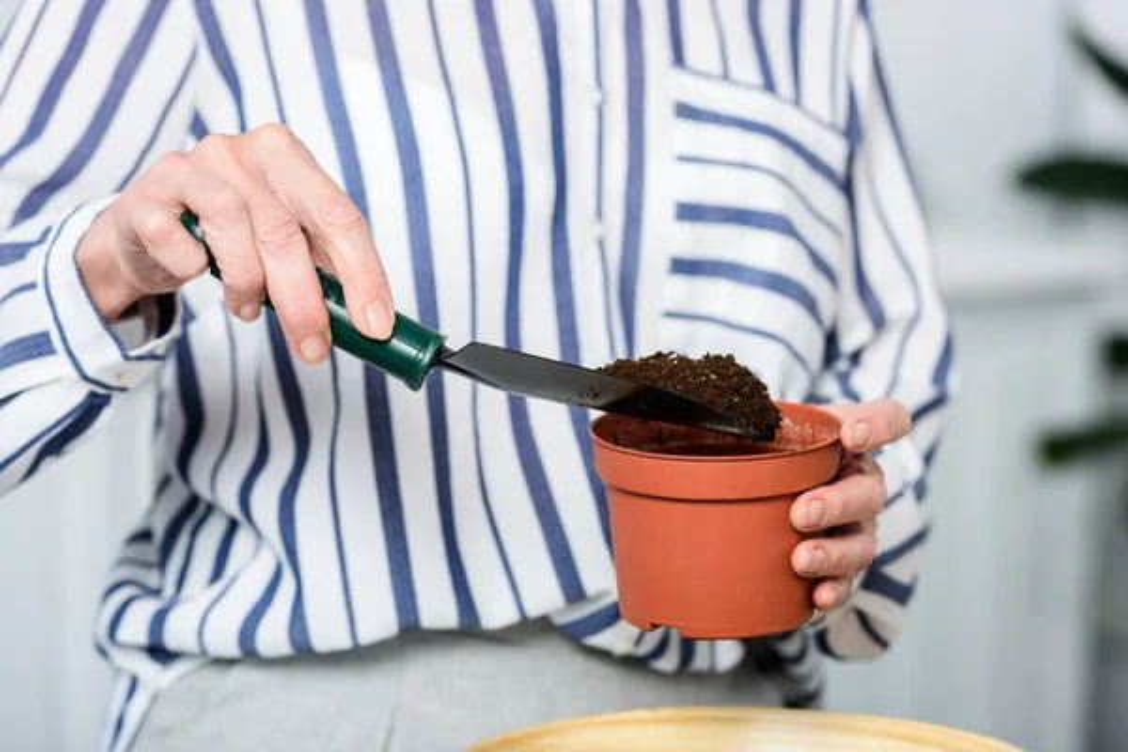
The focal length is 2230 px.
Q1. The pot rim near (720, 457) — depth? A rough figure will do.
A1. The z-distance from the camera to the pot rim near (720, 457) is 103 cm.

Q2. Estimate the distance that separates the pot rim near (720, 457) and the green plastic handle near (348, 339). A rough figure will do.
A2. Measured point to point, the pot rim near (720, 457) and the green plastic handle near (348, 339) are 18 cm apart.

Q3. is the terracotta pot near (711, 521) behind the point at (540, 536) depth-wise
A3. no

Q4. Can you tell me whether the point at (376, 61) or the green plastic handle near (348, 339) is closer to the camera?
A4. Comparing how far the point at (376, 61) and the green plastic handle near (348, 339) are from the camera, the nearer is the green plastic handle near (348, 339).

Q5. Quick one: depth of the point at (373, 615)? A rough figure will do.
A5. The point at (373, 615) lies at roughly 126 cm from the camera.

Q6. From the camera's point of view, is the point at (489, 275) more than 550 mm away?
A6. yes

